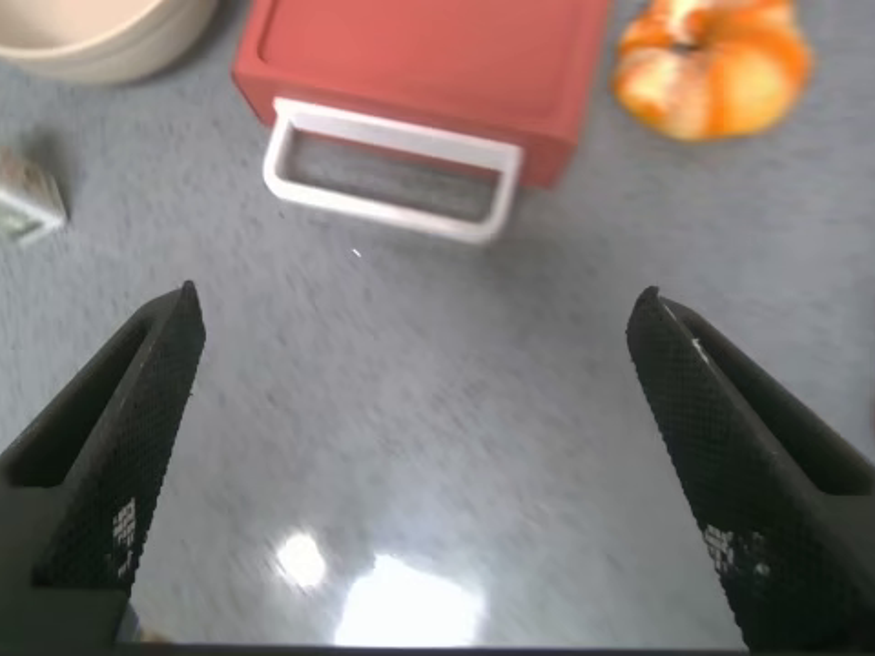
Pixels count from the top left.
1. In terms of width, is the white handle larger than 1.7in?
Yes
2. Which way sideways should the small orange pumpkin move so that it sits halfway across the photo horizontally?
left
3. In terms of the image's left and right, which way does the white handle go to reach the small orange pumpkin?
right
